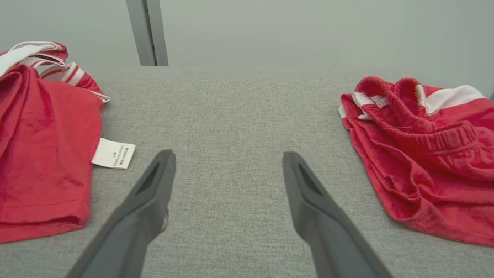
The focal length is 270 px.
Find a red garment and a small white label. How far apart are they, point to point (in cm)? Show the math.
Red garment: at (471, 184), depth ≈ 18.9 cm
Small white label: at (112, 152), depth ≈ 24.0 cm
Difference in the image plane ≈ 27.5 cm
Depth difference = 24.0 − 18.9 = 5.1 cm
Total distance = √(difference in the image plane² + depth difference²) = √(27.5² + 5.1²) = 28.0 cm
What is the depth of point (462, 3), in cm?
61.4
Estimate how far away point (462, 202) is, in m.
0.19
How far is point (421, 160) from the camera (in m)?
0.21
